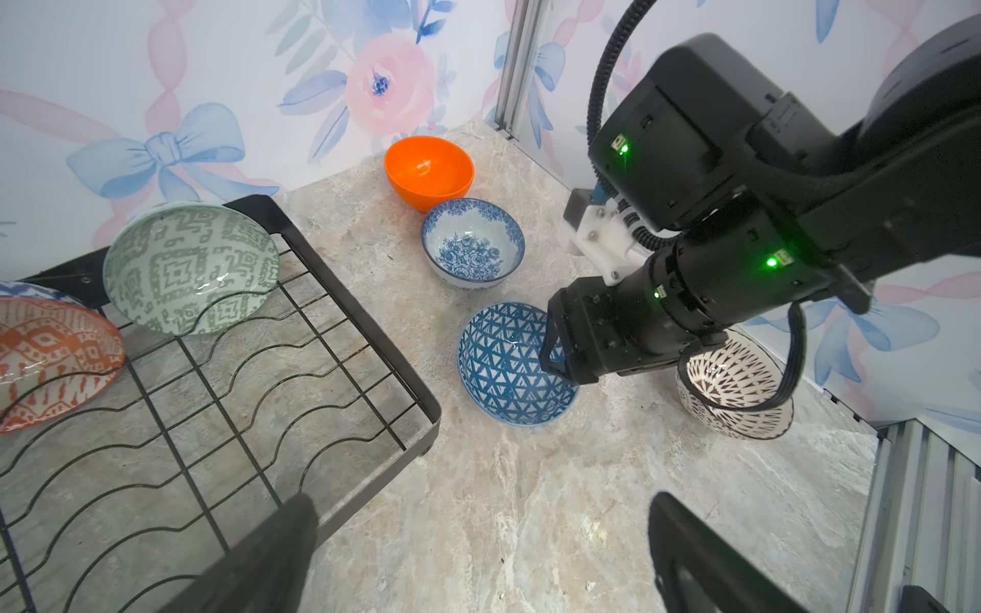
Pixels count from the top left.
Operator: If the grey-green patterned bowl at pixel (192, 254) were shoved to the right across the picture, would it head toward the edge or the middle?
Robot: the middle
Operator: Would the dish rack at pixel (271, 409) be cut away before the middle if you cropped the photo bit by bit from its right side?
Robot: no
